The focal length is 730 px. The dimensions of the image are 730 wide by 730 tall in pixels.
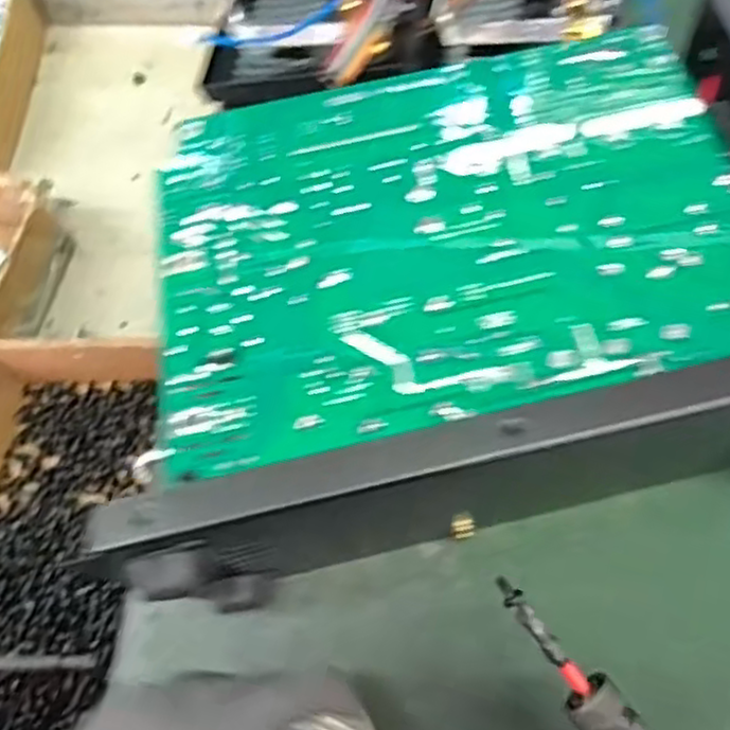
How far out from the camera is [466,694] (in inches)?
12.62

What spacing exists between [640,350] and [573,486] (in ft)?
0.34

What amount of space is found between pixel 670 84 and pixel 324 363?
19.4cm

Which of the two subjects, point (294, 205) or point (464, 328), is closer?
point (464, 328)

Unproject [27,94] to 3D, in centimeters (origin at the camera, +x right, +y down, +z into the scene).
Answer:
(-24.7, -20.2, 56.4)

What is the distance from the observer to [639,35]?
12.11 inches

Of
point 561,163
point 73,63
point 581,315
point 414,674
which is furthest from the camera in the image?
point 73,63

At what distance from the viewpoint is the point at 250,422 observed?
26.0 centimetres

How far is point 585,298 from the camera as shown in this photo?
0.26m

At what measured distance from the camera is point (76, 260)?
0.52 m

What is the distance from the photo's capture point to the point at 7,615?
42.5 centimetres

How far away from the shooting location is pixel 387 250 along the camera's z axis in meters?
0.28

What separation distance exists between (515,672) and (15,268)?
363 mm

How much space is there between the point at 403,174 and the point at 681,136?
4.54 inches

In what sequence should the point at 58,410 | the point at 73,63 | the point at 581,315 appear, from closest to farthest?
1. the point at 581,315
2. the point at 58,410
3. the point at 73,63

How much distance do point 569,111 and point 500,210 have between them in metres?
0.06

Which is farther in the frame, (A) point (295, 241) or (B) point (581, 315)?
(A) point (295, 241)

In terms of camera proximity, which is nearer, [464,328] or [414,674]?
[464,328]

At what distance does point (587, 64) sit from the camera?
1.019 ft

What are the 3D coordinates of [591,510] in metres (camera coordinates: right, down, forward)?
(0.106, 0.067, 0.335)

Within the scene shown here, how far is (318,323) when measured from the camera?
272 mm

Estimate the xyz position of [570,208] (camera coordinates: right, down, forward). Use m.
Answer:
(0.081, -0.062, 0.277)

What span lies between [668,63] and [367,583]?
265 mm
